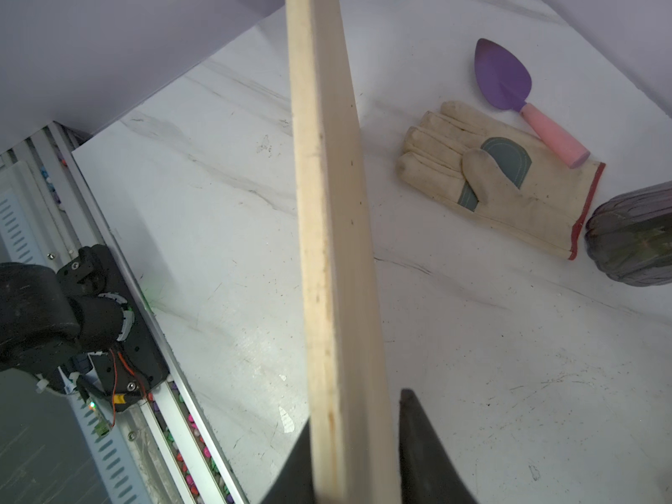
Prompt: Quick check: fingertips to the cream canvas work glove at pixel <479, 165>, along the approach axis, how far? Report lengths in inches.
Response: 12.1 inches

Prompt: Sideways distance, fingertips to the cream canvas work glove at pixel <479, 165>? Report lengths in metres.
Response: 0.146 metres right

